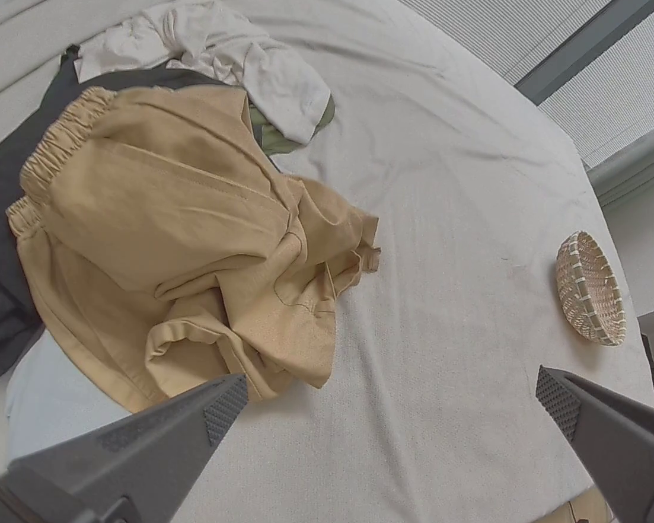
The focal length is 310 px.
In this image, the depth of the spot at (445, 231) is roughly 46.6 centimeters.
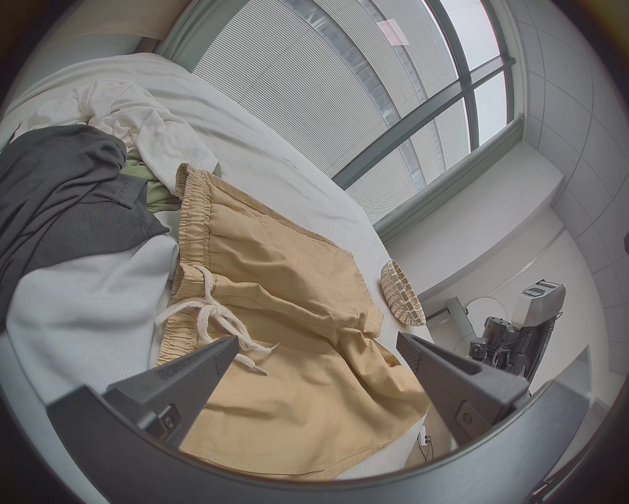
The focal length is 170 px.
In this image, the depth of the spot at (425, 281) is roughly 170.1 centimeters.
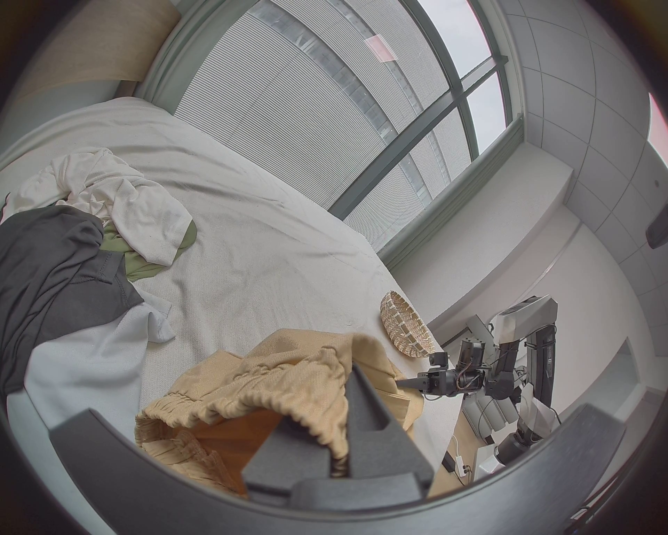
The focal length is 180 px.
In this image, the depth of the spot at (231, 148) is roughly 88.0 centimeters.
